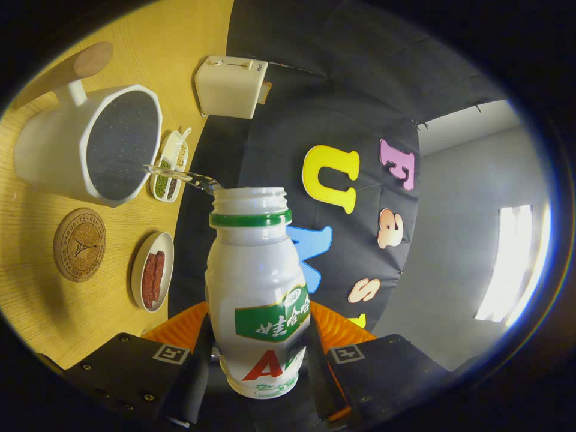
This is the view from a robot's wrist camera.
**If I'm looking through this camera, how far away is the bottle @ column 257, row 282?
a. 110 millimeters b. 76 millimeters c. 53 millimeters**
b.

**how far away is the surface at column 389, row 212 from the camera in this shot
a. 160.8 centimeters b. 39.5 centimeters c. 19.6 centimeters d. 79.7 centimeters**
d.

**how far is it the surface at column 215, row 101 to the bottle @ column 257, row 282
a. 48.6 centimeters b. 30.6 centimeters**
a.

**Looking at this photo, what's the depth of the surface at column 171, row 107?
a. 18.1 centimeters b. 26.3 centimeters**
b.

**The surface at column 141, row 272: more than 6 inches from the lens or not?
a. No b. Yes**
b.

